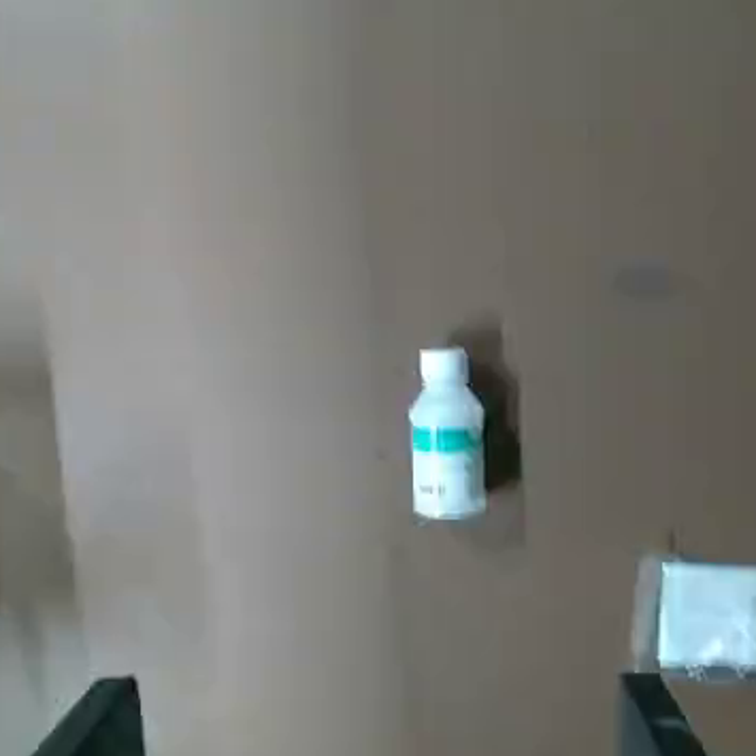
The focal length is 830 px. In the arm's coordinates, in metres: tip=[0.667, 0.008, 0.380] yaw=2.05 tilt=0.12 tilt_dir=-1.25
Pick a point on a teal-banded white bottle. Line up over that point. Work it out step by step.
Teal-banded white bottle: at (446, 446)
Going straight down, the gripper lands at: (491, 423)
Offset right in the image ≈ -0.026 m
Offset up in the image ≈ -0.008 m
Image right, in the arm's axes = (cos(yaw), sin(yaw)) = (cos(2.05), sin(2.05)) = (-0.461, 0.887)
Image up, in the arm's axes = (-sin(yaw), cos(yaw)) = (-0.887, -0.461)
Move = offset right × image right + offset up × image up = -0.026 × (-0.461, 0.887) + (-0.008) × (-0.887, -0.461) = (0.019, -0.019) m
Goal = tip + move = (0.667, 0.008) + (0.019, -0.019) = (0.686, -0.011) m
Distance to move = √(0.019² + (-0.019)²) = 0.027 m
Lined up before moving (within 0.02 m)? 0.027 ≥ 0.02, so no
